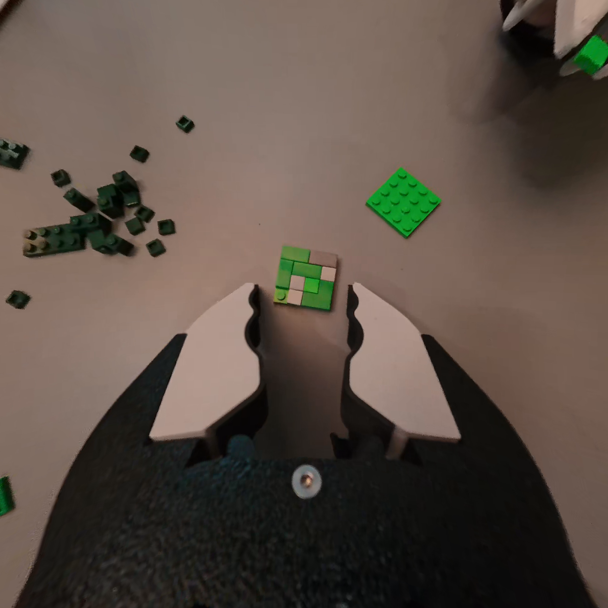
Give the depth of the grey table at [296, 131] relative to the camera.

16 cm

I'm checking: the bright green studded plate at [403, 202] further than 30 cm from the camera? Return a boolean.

False

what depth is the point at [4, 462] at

13 cm

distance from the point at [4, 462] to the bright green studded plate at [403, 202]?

26 cm

